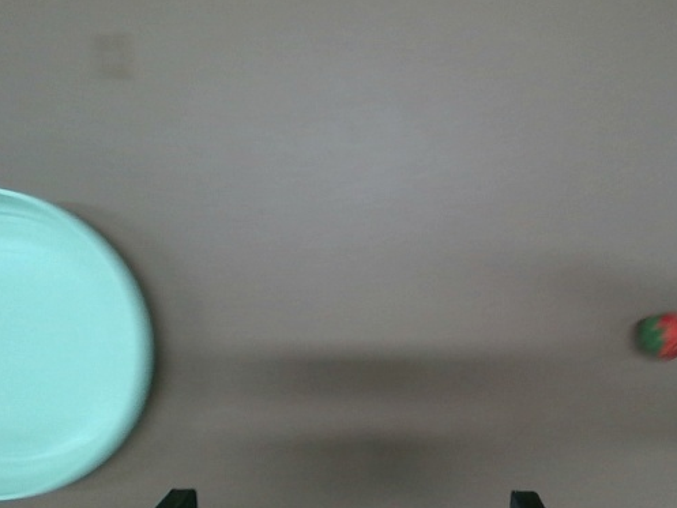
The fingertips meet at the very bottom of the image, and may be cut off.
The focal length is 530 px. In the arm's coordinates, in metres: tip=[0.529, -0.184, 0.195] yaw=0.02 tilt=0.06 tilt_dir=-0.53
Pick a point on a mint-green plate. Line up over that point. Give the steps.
Mint-green plate: pixel (29, 392)
Going straight down, the gripper lands at: (357, 358)
Gap right in the picture ≈ -0.220 m
Gap up in the picture ≈ -0.016 m
Picture right, in the arm's axes = (cos(yaw), sin(yaw)) = (cos(0.02), sin(0.02)) = (1.000, 0.020)
Picture up, in the arm's axes = (-sin(yaw), cos(yaw)) = (-0.020, 1.000)
Move = gap right × picture right + gap up × picture up = -0.220 × (1.000, 0.020) + (-0.016) × (-0.020, 1.000) = (-0.220, -0.020) m
Target = tip + move = (0.529, -0.184) + (-0.220, -0.020) = (0.309, -0.204) m
Distance to move = √((-0.220)² + (-0.020)²) = 0.221 m
Lined up to begin with (within 0.02 m)? 0.221 ≥ 0.02, so no
